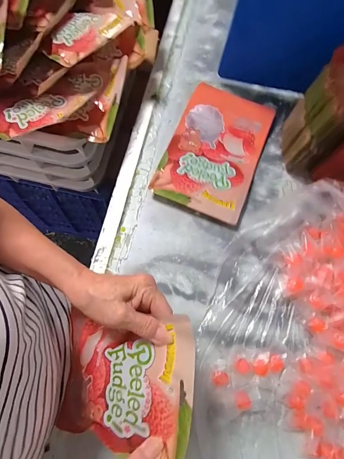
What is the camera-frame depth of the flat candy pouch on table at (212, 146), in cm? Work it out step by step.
Opposite edges: (234, 94), (191, 210)
True size across the view: about 22.0 cm
Size in pixels = sqrt((234 - 191)^2 + (210 - 94)^2) = 124 px
Focal length: about 290 px
Depth = focal length * true size / size in pixels = 290 * 22.0 / 124 = 51.5 cm
